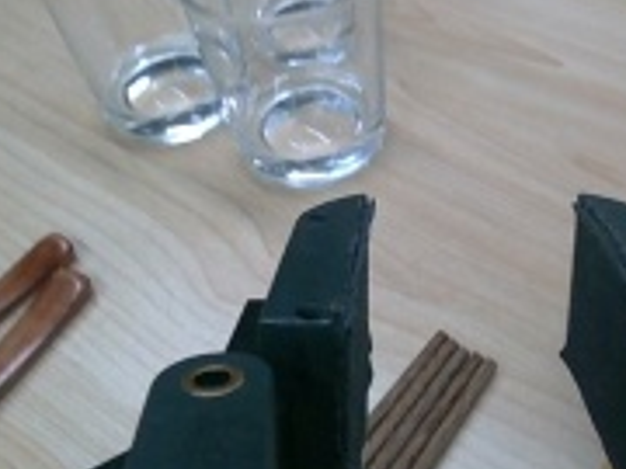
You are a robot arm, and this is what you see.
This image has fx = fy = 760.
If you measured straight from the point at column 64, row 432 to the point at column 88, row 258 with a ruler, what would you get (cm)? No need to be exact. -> My estimate is 7 cm.
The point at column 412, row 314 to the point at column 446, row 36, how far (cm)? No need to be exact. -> approx 16 cm
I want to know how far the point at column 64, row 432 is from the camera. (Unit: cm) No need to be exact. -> It's roughly 26 cm from the lens.
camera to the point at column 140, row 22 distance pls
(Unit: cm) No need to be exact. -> Roughly 29 cm.
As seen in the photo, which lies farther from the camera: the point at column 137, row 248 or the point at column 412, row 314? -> The point at column 137, row 248 is farther.
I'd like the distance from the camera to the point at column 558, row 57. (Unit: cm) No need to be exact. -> Depth: 34 cm.
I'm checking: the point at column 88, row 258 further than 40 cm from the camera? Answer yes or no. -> No
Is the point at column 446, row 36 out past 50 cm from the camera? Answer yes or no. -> No
